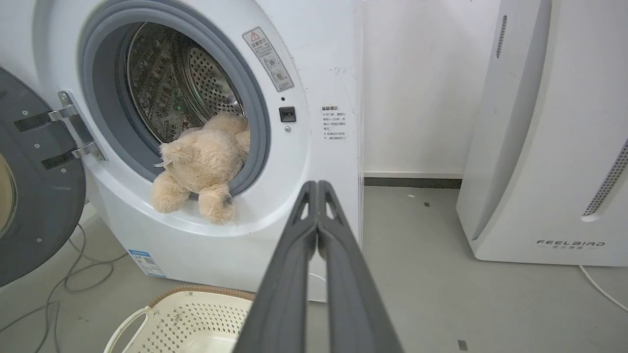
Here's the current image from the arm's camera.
Measured in 3D, the distance from pixel column 279, row 184 to pixel column 400, row 15 is 57.9 centimeters.
In terms of distance to the camera, between pixel column 401, row 193 and pixel column 279, row 184 the larger belongs to pixel column 401, row 193.
The distance between the lens and pixel column 387, row 35 is 67.3 centimeters.
The distance from the camera to pixel column 400, row 15 is 64.1 centimeters.
As the crow flies, pixel column 397, row 282 to pixel column 574, row 317 is 37.5 centimeters.
